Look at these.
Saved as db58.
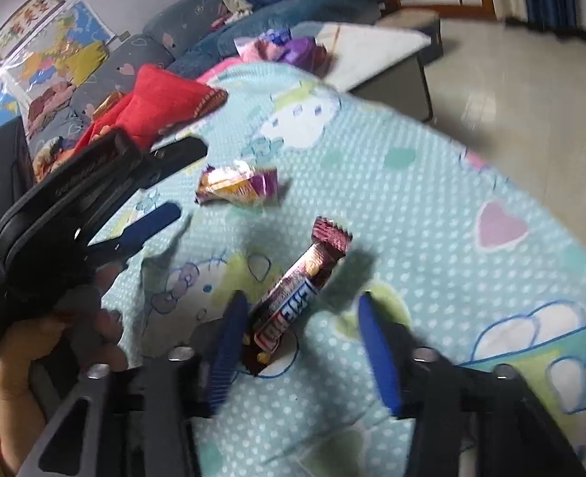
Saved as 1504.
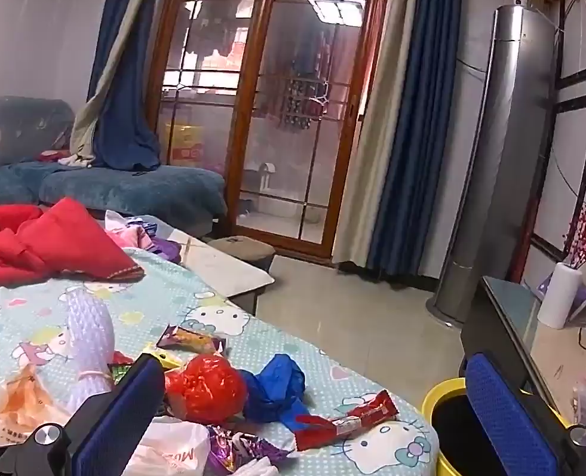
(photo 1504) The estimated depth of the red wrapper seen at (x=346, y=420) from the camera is 0.301 metres.
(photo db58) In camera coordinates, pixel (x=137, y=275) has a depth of 0.229 metres.
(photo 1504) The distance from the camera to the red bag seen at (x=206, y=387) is 0.271 metres.
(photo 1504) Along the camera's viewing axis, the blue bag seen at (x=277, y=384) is 0.319 metres out.
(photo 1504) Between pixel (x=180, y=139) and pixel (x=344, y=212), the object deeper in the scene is pixel (x=180, y=139).
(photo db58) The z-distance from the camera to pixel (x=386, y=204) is 0.147 metres.
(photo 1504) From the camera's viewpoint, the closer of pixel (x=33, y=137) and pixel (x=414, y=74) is pixel (x=414, y=74).
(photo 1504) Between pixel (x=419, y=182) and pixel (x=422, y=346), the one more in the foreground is pixel (x=422, y=346).
